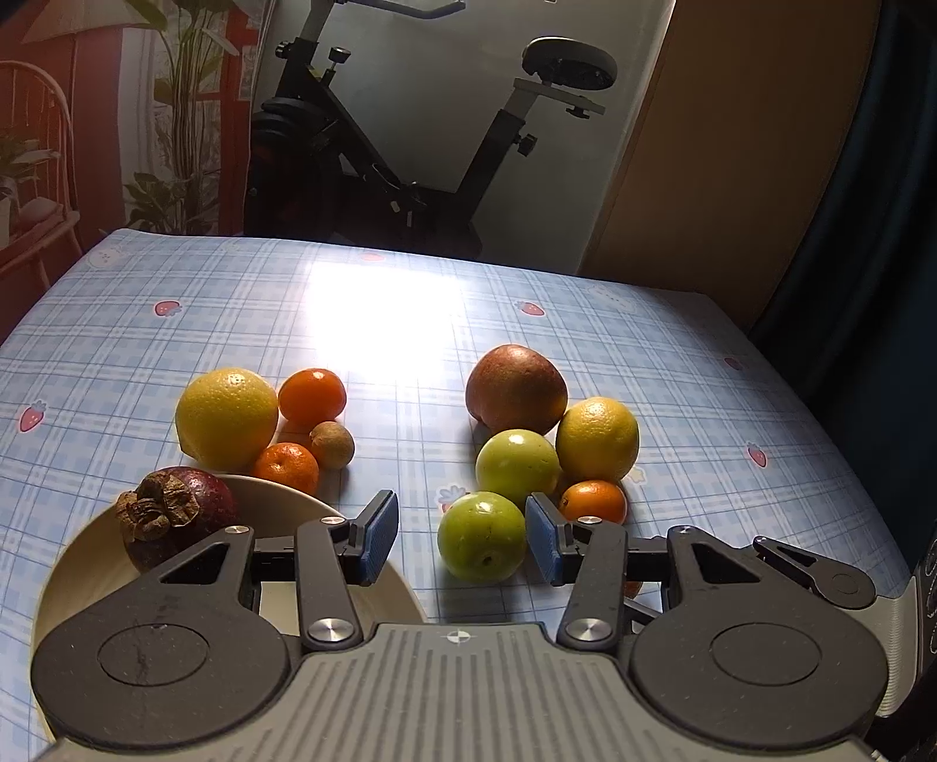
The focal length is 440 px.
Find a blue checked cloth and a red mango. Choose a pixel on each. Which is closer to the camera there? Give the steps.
Blue checked cloth: at (381, 327), depth ~ 35.9 cm
Red mango: at (515, 388), depth ~ 26.2 cm
Comparison: 26.2 < 35.9
Closer: red mango
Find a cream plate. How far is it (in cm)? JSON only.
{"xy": [274, 504], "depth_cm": 19.9}
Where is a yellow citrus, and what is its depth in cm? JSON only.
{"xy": [598, 438], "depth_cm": 25.0}
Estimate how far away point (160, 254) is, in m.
0.381
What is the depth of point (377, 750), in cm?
3.7
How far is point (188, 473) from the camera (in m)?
0.162
